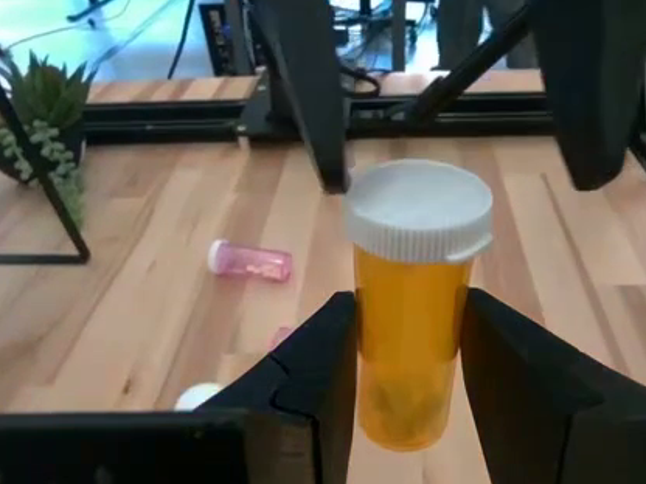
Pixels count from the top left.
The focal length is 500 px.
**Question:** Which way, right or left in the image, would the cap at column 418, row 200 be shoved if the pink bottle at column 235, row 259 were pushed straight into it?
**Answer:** Right

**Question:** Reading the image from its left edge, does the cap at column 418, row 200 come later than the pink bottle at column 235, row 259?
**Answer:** Yes

